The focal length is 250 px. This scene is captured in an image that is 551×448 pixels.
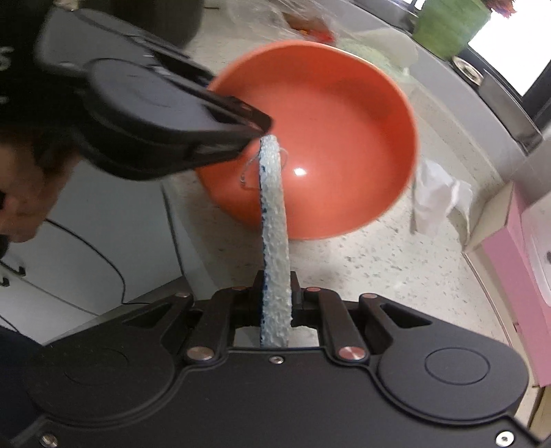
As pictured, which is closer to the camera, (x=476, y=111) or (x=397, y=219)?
(x=397, y=219)

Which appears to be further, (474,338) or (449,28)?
(449,28)

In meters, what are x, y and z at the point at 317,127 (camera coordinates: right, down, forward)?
(0.030, -0.065, 0.179)

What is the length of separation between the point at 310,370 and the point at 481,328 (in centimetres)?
29.1

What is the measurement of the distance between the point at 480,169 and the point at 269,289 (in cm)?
43.4

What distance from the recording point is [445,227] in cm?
25.9

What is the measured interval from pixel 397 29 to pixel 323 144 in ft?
1.343

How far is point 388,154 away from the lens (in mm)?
165

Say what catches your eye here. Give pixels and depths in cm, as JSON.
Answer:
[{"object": "round bowl", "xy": [338, 114], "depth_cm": 17.0}, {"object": "flat sponge", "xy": [274, 234], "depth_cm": 10.2}]

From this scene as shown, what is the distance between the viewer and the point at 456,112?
1.098 feet

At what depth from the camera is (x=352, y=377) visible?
0.047m

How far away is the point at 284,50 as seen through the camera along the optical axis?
122 mm

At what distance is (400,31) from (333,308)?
1.741 ft

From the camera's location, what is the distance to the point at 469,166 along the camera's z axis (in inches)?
13.56

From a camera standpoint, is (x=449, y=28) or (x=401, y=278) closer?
(x=401, y=278)

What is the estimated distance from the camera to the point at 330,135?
0.182 metres

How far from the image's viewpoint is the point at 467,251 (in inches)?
9.49

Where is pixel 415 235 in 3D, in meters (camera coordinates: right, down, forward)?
(0.144, 0.020, 0.239)
